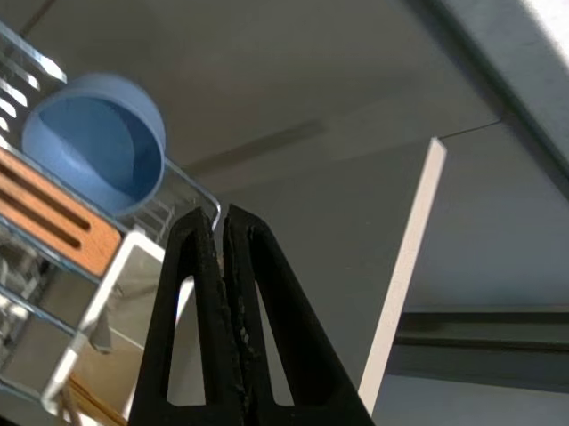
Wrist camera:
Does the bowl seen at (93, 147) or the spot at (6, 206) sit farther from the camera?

Between the bowl seen at (93, 147) and the spot at (6, 206), the greater distance from the camera belongs to the bowl seen at (93, 147).

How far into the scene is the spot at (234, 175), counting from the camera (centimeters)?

The distance from the camera to the spot at (234, 175) is 62.0 centimeters.

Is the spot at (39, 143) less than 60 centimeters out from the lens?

Yes

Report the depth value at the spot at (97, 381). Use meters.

Looking through the camera, the spot at (97, 381) is about 0.453 meters away.

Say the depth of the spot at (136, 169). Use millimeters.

Seen from the camera, the spot at (136, 169) lies at a depth of 468 millimeters.

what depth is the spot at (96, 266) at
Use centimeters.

The camera is separated from the spot at (96, 266) by 43.7 centimeters.

